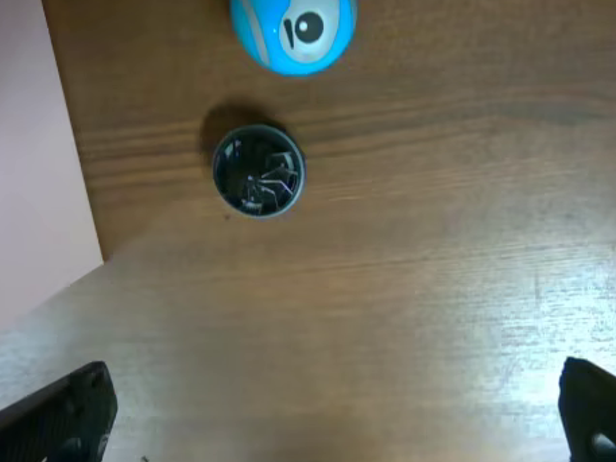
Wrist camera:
camera-to-smooth blue ball at (293, 23) distance:
18.8 cm
depth reading for the spot at (66, 107):
26.7 cm
measured depth of the spot at (84, 275):
27.8 cm
distance camera to the spot at (101, 264):
29.7 cm
